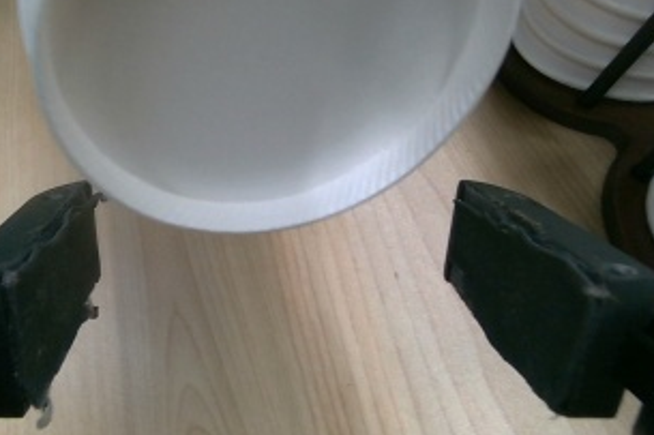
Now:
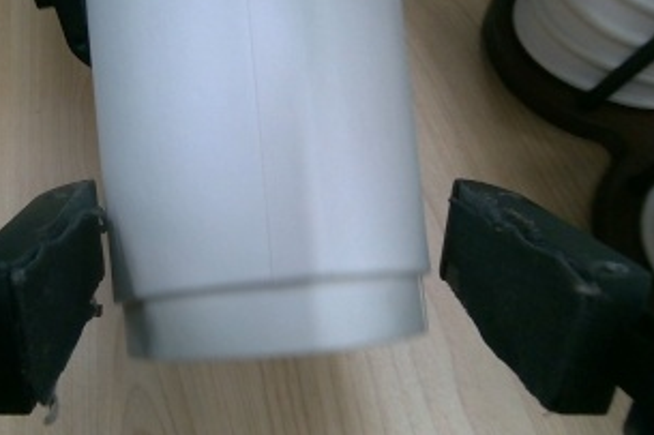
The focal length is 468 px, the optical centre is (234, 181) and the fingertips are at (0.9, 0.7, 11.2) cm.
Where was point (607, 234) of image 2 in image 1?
[616, 221]
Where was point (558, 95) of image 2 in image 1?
[559, 96]
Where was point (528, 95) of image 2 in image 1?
[530, 99]
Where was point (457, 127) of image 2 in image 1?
[466, 134]
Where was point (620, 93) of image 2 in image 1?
[616, 89]
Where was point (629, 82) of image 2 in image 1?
[622, 78]
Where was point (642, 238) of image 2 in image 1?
[648, 221]
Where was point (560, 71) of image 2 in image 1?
[557, 75]
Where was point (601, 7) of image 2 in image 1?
[584, 14]
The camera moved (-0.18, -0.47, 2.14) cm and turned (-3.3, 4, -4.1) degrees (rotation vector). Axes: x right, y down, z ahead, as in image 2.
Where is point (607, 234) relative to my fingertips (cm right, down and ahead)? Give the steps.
In image 1: (616, 221)
Lens distortion: small
Without the rotation = (616, 221) rotated by (3.3, -4, 4.1) degrees = (560, 217)
Parallax in x = 560 - 607 = -47 px
Pixels from centre = 560 - 234 = 326 px
Depth = (focal length * move right - pixels from centre * move ahead) / parallax = (468 * (-0.18) - 326 * 2.14) / (-47) = (-84.24 - 697.64) / (-47) = -781.88 / (-47) = 16.6 cm
Right of the camera ≈ 13.4 cm
Down from the camera ≈ 1.9 cm
From the fingertips = (right, down, depth) - fingertips = (13.4, 1.9, 16.6) - (0.9, 0.7, 11.2) = (12.5, 1.2, 5.4) cm
If I closed now, would that point be between the fingertips? no
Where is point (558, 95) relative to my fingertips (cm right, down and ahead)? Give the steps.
In image 1: (559, 96)
Lens distortion: small
Without the rotation = (559, 96) rotated by (3.3, -4, 4.1) degrees = (522, 94)
Parallax in x = 522 - 558 = -36 px
Pixels from centre = 522 - 234 = 288 px
Depth = (focal length * move right - pixels from centre * move ahead) / parallax = (468 * (-0.18) - 288 * 2.14) / (-36) = (-84.24 - 616.32) / (-36) = -700.56 / (-36) = 19.5 cm
Right of the camera ≈ 13.7 cm
Down from the camera ≈ -3.6 cm
From the fingertips = (right, down, depth) - fingertips = (13.7, -3.6, 19.5) - (0.9, 0.7, 11.2) = (12.8, -4.3, 8.3) cm
If I closed now, would that point be between the fingertips? no
